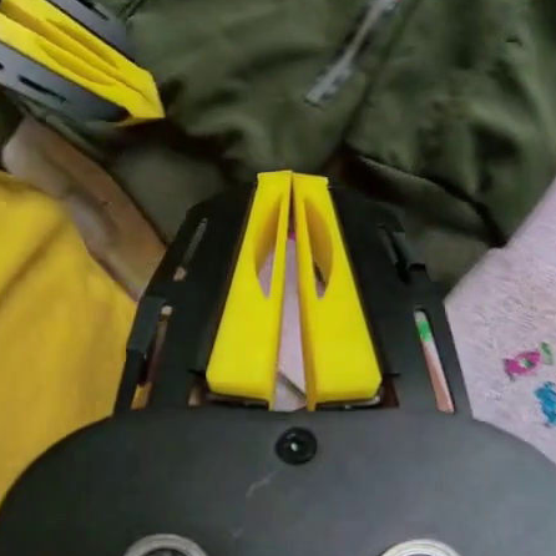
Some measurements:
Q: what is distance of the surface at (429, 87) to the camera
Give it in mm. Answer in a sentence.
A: Relative to the camera, the surface at (429, 87) sits at a depth of 174 mm.
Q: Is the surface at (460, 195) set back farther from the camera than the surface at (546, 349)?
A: no
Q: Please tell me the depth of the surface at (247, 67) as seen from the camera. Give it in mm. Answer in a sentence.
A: The surface at (247, 67) is at a depth of 195 mm.
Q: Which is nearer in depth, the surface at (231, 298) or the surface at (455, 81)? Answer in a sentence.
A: In this photo, of the surface at (231, 298) and the surface at (455, 81), the one closer to the camera is the surface at (231, 298).
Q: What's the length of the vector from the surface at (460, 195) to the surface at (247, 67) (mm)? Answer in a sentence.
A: The actual distance between the surface at (460, 195) and the surface at (247, 67) is close to 157 mm.
